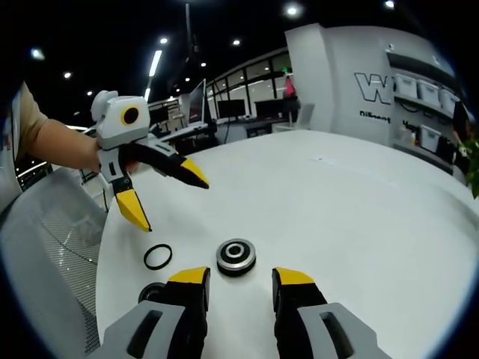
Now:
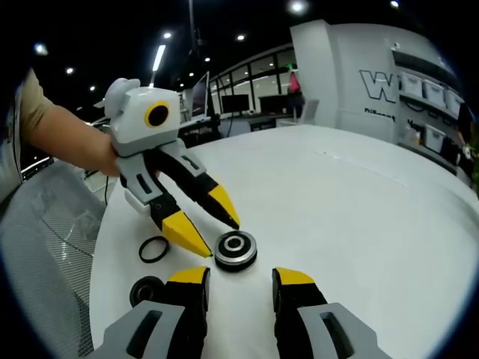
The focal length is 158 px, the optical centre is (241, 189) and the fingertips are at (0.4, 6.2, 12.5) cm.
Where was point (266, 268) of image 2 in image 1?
[265, 272]
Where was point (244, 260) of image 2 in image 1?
[244, 265]
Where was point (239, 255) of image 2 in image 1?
[239, 261]
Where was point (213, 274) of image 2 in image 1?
[214, 276]
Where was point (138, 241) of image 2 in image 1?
[143, 249]
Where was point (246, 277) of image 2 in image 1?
[246, 281]
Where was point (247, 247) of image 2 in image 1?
[246, 253]
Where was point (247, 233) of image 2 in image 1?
[246, 241]
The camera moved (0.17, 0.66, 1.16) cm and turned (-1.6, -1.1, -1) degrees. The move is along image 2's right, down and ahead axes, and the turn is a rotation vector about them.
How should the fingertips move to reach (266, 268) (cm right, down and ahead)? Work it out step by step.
Same point in image 1: (265, 272)
Lens distortion: too large to triangulate
Estimated depth ≈ 13.7 cm
Right of the camera ≈ 2.4 cm
Down from the camera ≈ 7.5 cm
Offset = (right, down, depth) - fingertips = (2.4, 7.5, 13.7) - (0.4, 6.2, 12.5) = (2.0, 1.3, 1.2) cm
Between the fingers? maybe
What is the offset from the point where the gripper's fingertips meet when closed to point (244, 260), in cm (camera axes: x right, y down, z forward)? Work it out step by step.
Same point in image 1: (244, 265)
Lens distortion: small
With the camera's turn undone = (244, 265) rotated by (1.6, 1.1, 1) degrees = (246, 260)
Parallax in x = 246 - 244 = 2 px, too small to triangulate
Estimated depth ≈ 13.0 cm
Right of the camera ≈ 0.3 cm
Down from the camera ≈ 6.2 cm
Offset = (right, down, depth) - fingertips = (0.3, 6.2, 13.0) - (0.4, 6.2, 12.5) = (-0.1, 0.0, 0.5) cm
Between the fingers? yes
